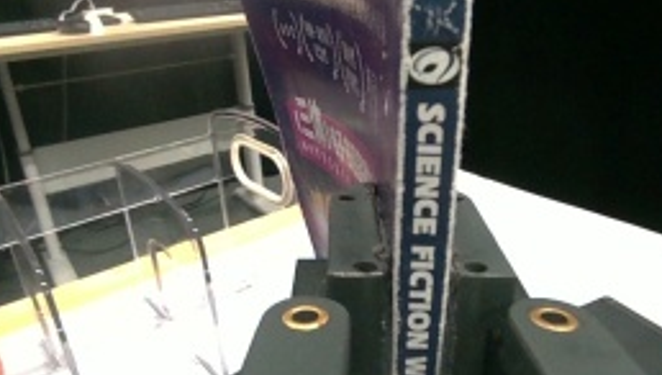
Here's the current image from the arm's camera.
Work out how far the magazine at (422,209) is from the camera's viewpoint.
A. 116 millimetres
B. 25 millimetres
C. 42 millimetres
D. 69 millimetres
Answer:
D.
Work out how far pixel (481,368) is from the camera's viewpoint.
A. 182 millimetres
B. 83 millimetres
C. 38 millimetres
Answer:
B.
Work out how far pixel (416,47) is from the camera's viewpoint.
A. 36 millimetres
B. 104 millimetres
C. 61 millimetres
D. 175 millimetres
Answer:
C.
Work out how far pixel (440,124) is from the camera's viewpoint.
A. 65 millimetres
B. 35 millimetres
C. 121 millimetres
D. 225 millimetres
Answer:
A.
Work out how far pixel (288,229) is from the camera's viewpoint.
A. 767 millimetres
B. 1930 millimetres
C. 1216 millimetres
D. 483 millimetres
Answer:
D.
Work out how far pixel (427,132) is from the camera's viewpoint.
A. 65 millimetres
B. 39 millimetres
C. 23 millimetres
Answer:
A.
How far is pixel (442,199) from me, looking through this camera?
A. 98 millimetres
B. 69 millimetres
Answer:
B.
